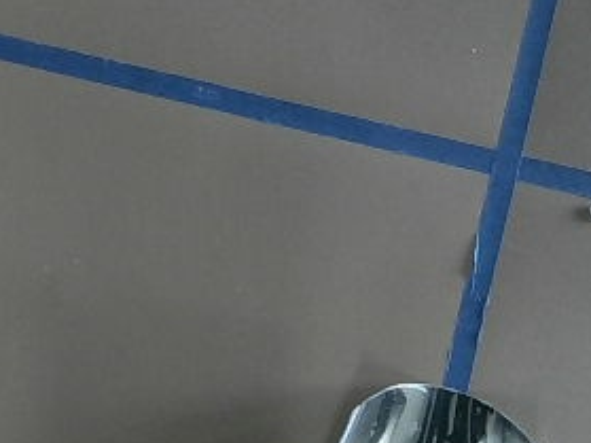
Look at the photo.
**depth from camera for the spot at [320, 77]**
385 mm

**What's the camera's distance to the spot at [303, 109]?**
384 mm

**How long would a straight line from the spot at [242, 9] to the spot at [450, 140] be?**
97 mm

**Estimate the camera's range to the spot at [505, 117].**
379 mm

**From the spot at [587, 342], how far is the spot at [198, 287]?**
151 mm

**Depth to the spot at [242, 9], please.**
389 mm

